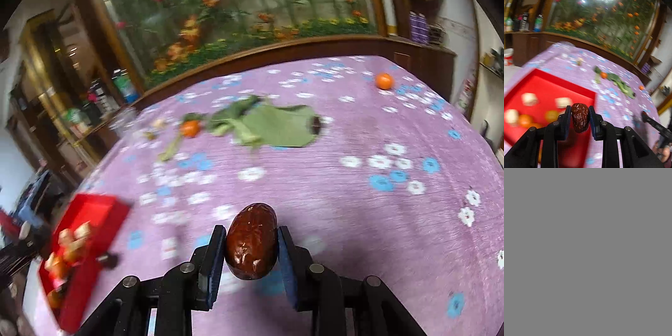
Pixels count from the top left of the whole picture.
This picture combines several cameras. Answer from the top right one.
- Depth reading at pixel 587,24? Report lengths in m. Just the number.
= 1.000
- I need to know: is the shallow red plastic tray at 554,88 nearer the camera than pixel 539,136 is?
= No.
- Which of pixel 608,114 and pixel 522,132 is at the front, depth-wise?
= pixel 522,132
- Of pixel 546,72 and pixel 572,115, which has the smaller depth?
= pixel 572,115
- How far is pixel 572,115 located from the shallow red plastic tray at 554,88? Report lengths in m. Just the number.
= 0.164
